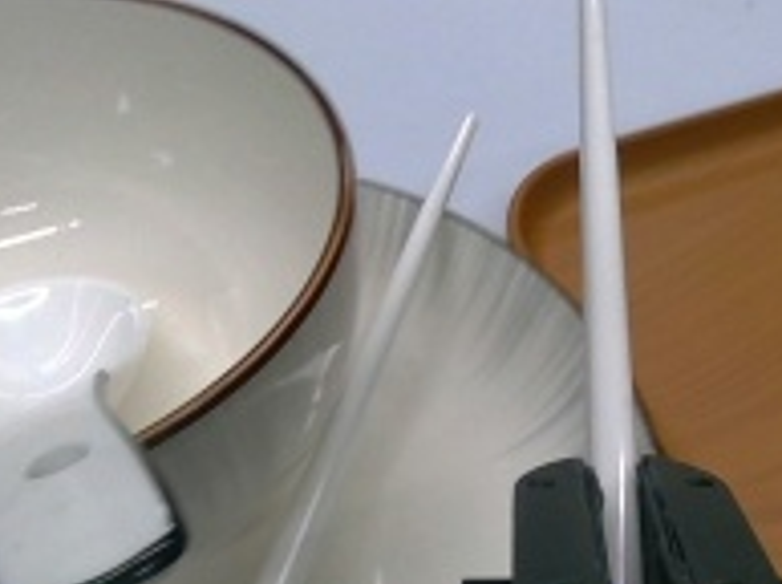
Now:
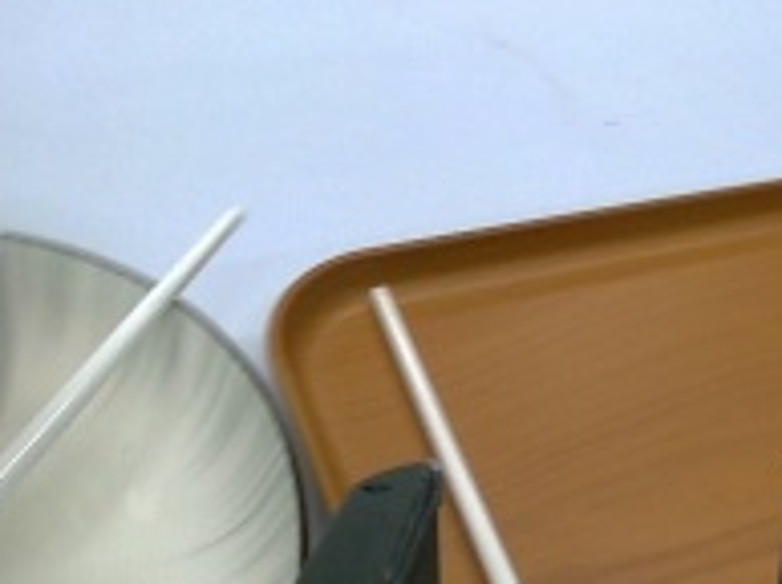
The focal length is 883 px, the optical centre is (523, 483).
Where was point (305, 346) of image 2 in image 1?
[536, 251]
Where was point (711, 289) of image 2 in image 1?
out of view
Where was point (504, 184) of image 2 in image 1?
[668, 75]
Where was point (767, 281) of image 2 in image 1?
out of view
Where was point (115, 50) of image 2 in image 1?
out of view
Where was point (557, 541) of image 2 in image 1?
out of view
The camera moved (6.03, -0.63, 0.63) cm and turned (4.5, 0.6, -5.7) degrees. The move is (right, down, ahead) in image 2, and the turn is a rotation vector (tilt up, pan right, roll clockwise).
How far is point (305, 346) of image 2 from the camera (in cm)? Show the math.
Match in image 1: (536, 251)
Lens distortion: small
Corrected for the turn = (536, 251) rotated by (-4.5, -0.6, 5.7) degrees = (546, 326)
Parallax in x = 546 − 305 = 241 px
Pixels from centre = 546 − 523 = 23 px
Depth = (focal length × move right − pixels from centre × move ahead) ÷ parallax = (883 × 6.03 − 23 × 0.63) ÷ 241 = (5324.49 − 14.49) ÷ 241 = 5310 ÷ 241 = 22.0 cm
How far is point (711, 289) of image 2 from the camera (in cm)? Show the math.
Match in image 1: out of view, so can't triangulate
Estimated depth ≈ 26.1 cm
